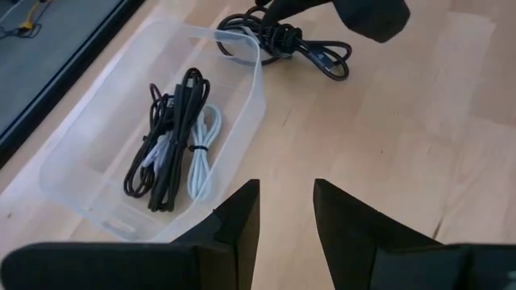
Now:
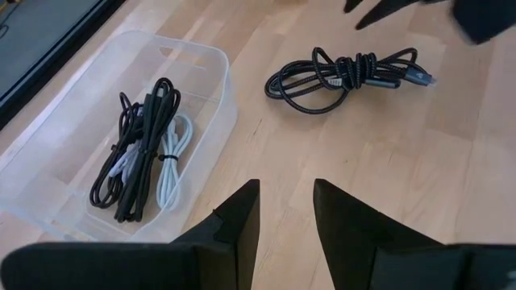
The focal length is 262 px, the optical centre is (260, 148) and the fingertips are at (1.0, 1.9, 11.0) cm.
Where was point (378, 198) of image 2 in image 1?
[415, 191]
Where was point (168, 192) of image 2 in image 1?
[199, 183]
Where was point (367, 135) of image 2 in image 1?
[403, 125]
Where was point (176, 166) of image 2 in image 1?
[206, 157]
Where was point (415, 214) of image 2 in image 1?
[458, 208]
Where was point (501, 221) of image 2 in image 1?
out of view
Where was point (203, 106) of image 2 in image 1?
[231, 96]
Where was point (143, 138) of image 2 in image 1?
[173, 129]
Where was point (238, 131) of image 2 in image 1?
[267, 123]
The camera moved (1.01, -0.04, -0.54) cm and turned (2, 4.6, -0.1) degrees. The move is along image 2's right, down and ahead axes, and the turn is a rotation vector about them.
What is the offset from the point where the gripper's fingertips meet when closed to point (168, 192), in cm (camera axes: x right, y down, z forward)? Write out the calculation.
Same point in image 1: (199, 183)
Lens distortion: small
Corrected for the turn = (199, 183) rotated by (-2, -4.6, 0.1) degrees = (176, 193)
Shift in x = 176 - 168 = 8 px, too small to triangulate
Depth ~ 26.9 cm
Right of the camera = (x - centre x) * depth / focal length = (168 - 260) * 26.9 / 262 = -9.4 cm
Down from the camera = (y - centre y) * depth / focal length = (192 - 148) * 26.9 / 262 = 4.5 cm
Offset = (right, down, depth) - fingertips = (-9.4, 4.5, 26.9) - (1.0, 1.9, 11.0) = (-10.4, 2.6, 15.9) cm
If I closed now, would that point be between the fingertips? no
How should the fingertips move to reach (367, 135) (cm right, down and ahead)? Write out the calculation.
Same point in image 1: (403, 125)
Lens distortion: small, but the parallax is too slight for a reliable depth
Depth ~ 29.7 cm
Right of the camera = (x - centre x) * depth / focal length = (367 - 260) * 29.7 / 262 = 12.1 cm
Down from the camera = (y - centre y) * depth / focal length = (135 - 148) * 29.7 / 262 = -1.5 cm
Offset = (right, down, depth) - fingertips = (12.1, -1.5, 29.7) - (1.0, 1.9, 11.0) = (11.1, -3.4, 18.7) cm
If I closed now, would that point be between the fingertips? no
